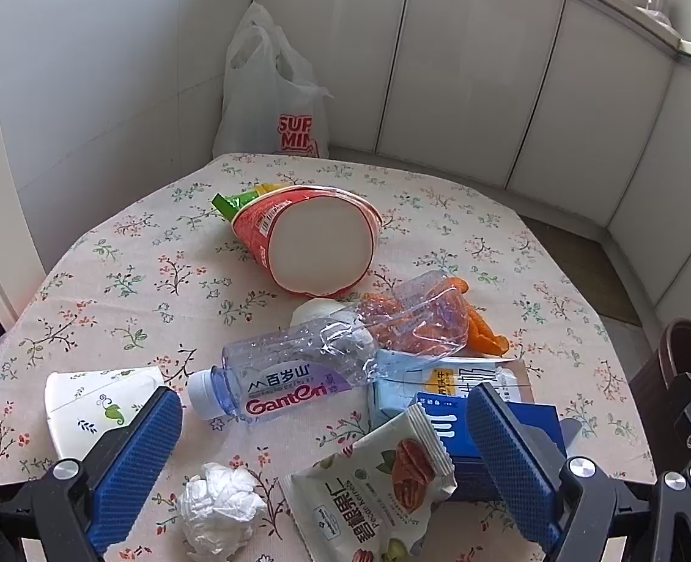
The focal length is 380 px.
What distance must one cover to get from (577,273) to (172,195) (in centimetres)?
100.2

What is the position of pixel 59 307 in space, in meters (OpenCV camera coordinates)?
(-0.261, 0.023, 0.273)

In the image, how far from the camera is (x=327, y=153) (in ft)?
3.340

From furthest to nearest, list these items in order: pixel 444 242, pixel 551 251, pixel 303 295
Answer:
pixel 551 251, pixel 444 242, pixel 303 295

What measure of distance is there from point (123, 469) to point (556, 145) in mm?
1176

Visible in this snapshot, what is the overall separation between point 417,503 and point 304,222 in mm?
222

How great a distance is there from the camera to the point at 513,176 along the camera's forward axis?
103.2 centimetres

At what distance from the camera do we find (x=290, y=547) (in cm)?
18.3

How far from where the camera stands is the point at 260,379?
0.696 feet

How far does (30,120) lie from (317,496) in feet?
1.766

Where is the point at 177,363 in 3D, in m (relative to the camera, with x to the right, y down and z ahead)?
(-0.128, 0.063, 0.264)

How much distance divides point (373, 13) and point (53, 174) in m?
0.845

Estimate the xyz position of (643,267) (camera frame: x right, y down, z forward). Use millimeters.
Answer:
(823, -43, 800)

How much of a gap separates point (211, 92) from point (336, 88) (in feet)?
1.189

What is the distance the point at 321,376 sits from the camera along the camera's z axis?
21.6 cm

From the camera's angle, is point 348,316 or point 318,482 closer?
point 318,482

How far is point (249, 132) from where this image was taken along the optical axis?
862 mm

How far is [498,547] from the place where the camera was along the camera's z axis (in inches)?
7.54

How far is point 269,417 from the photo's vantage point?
218 millimetres

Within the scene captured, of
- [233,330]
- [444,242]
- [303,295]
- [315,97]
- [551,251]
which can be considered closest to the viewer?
[233,330]

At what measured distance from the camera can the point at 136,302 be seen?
0.298m

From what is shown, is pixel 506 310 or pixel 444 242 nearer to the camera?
pixel 506 310

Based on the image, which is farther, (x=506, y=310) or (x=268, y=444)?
(x=506, y=310)
